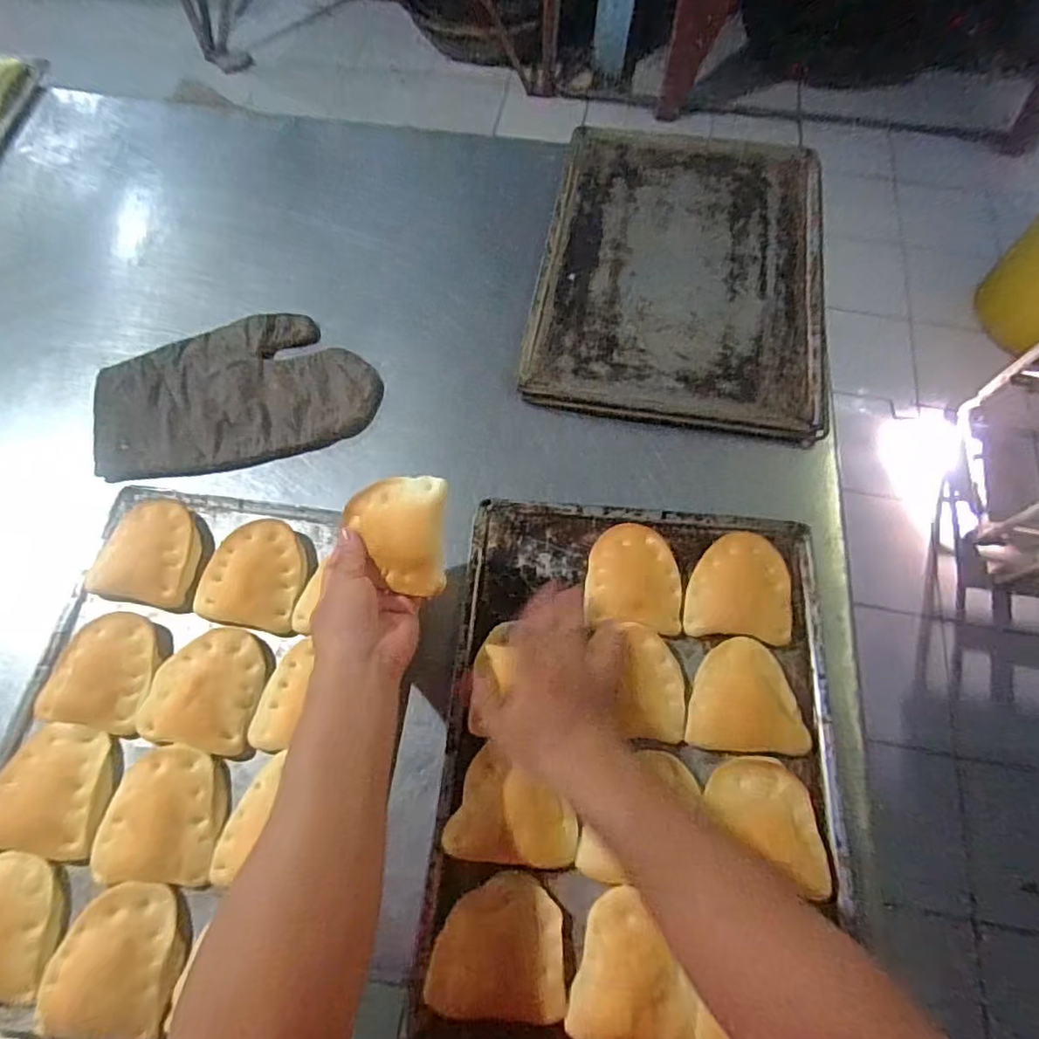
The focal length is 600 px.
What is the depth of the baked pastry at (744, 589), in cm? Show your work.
Edges: (737, 531), (737, 636)
Physical span ≈ 9.8 cm
Span in pixels = 636 - 531 = 105 px
Distance = focal length × physical span / span in pixels = 600 × 9.8 / 105 = 56.0 cm
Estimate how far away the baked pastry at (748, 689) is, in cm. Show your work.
Edges: (685, 733), (810, 733)
Physical span ≈ 10.9 cm
Span in pixels = 810 - 685 = 125 px
Distance = focal length × physical span / span in pixels = 600 × 10.9 / 125 = 52.3 cm
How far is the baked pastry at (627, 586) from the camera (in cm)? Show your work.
Edges: (634, 523), (635, 624)
Physical span ≈ 9.5 cm
Span in pixels = √((635 - 634)² + (624 - 523)²) = 101 px
Distance = focal length × physical span / span in pixels = 600 × 9.5 / 101 = 56.4 cm
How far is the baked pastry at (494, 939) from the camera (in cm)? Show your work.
Edges: (501, 872), (500, 1022)
Physical span ≈ 11.3 cm
Span in pixels = √((501 - 500)² + (1022 - 872)²) = 150 px
Distance = focal length × physical span / span in pixels = 600 × 11.3 / 150 = 45.2 cm
